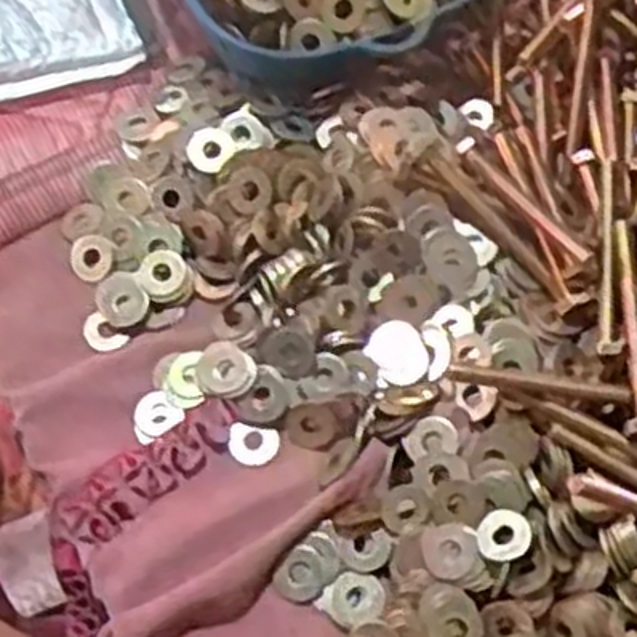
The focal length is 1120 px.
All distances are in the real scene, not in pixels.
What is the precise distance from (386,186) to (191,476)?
0.18 m

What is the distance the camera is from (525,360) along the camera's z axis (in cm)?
54.3

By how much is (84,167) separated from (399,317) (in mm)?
195

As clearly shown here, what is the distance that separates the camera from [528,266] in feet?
1.89

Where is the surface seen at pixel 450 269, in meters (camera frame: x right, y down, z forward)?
(0.066, -0.025, 0.564)

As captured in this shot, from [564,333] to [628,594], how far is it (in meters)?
0.13

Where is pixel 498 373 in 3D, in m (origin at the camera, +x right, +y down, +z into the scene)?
(0.084, 0.026, 0.527)

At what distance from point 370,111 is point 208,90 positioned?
0.303 ft

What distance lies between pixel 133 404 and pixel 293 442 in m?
0.09

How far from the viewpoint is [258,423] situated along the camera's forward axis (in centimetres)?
55.8

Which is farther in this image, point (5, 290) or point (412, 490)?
point (5, 290)

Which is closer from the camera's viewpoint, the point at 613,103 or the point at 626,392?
the point at 626,392

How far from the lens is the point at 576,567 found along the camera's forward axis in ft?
1.69

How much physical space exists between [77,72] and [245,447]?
9.22 inches

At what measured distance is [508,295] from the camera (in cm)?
56.7

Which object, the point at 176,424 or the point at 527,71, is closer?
the point at 176,424

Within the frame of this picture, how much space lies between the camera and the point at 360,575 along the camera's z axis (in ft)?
1.73

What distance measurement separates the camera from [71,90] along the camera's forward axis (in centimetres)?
62.5

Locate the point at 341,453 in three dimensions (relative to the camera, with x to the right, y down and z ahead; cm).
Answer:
(1.1, 6.6, 54.9)

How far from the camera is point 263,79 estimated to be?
60.4cm

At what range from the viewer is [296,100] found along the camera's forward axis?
616 mm
